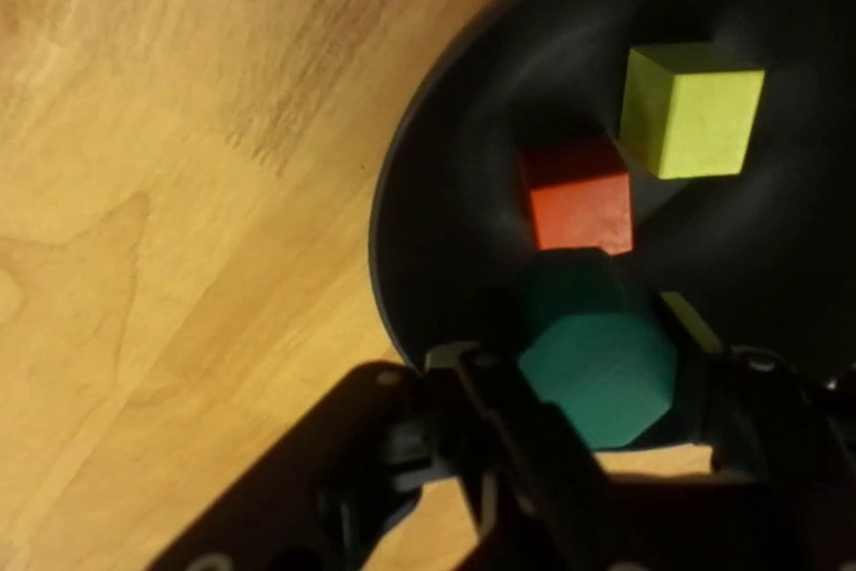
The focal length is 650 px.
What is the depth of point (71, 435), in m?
0.296
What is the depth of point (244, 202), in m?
0.235
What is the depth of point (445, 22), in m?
0.204
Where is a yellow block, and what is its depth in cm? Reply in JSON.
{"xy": [712, 122], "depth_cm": 19.8}
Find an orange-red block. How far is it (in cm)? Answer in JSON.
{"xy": [581, 211], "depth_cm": 21.1}
